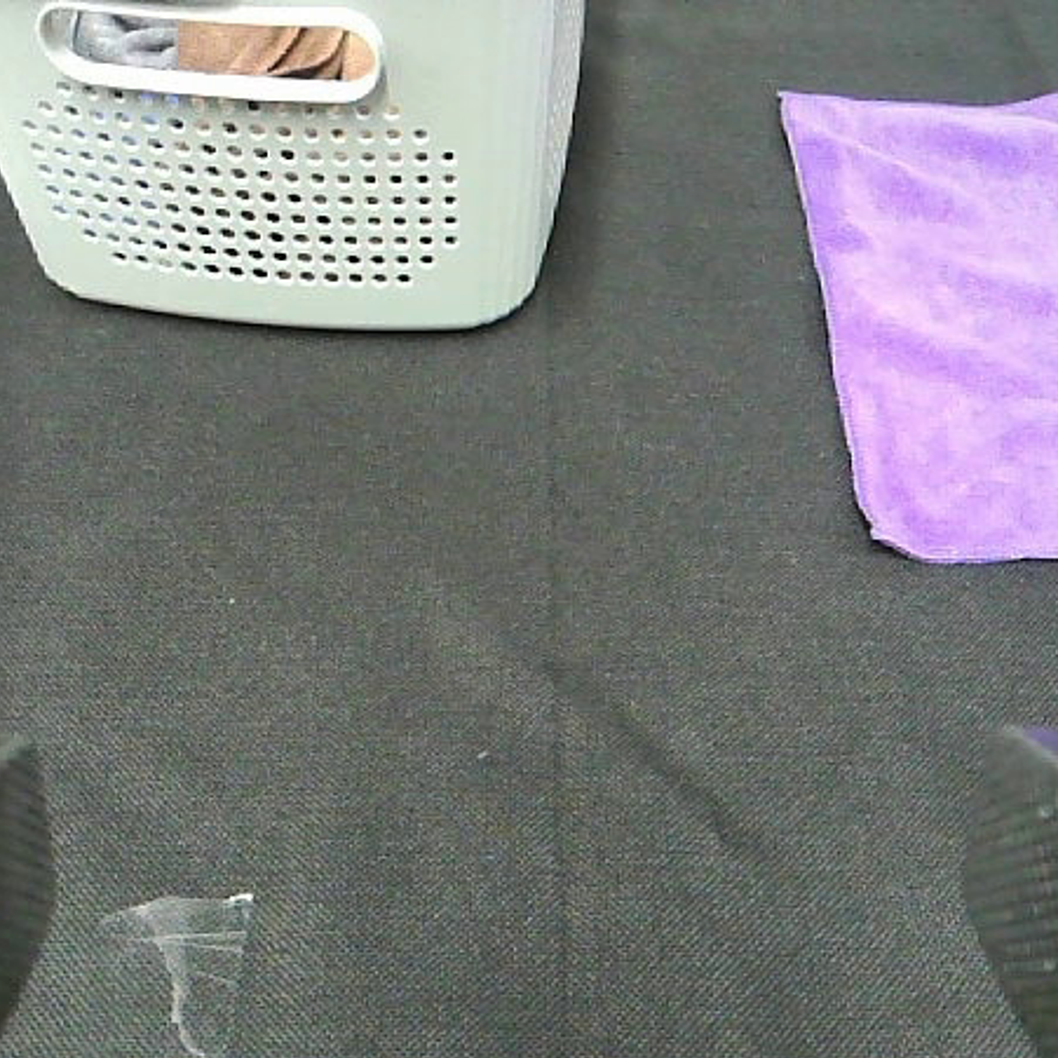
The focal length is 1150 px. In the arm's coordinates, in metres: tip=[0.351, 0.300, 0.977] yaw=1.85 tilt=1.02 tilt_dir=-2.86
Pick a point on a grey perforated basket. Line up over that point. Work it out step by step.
Grey perforated basket: at (303, 188)
Where the gripper would land: below the image
Error right in the image: about -0.076 m
Error up in the image: about 0.329 m
Image right, in the arm's axes = (cos(yaw), sin(yaw)) = (cos(1.85), sin(1.85)) = (-0.276, 0.961)
Image up, in the arm's axes = (-sin(yaw), cos(yaw)) = (-0.961, -0.276)
Move = error right * image right + error up * image up = -0.076 * (-0.276, 0.961) + 0.329 * (-0.961, -0.276) = (-0.295, -0.164) m
New position = tip + move = (0.351, 0.300) + (-0.295, -0.164) = (0.056, 0.136) m
Length of the move = sqrt((-0.295)^2 + (-0.164)^2) = 0.338 m
Lined up before moving (within 0.02 m)? 0.338 >= 0.02, so no
